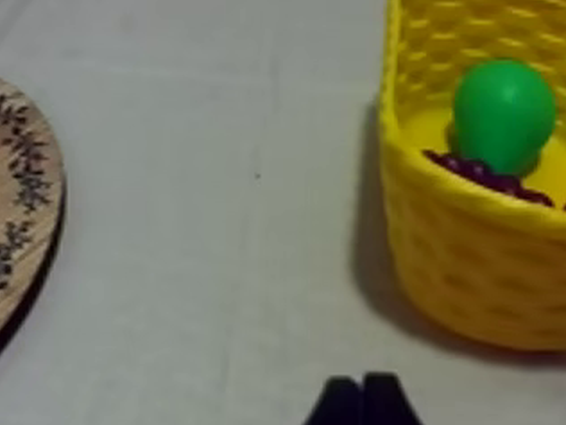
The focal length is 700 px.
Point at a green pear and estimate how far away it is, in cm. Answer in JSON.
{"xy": [502, 113], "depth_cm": 38.0}
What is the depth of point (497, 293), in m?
0.285
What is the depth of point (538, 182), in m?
0.419
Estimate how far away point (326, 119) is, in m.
0.438
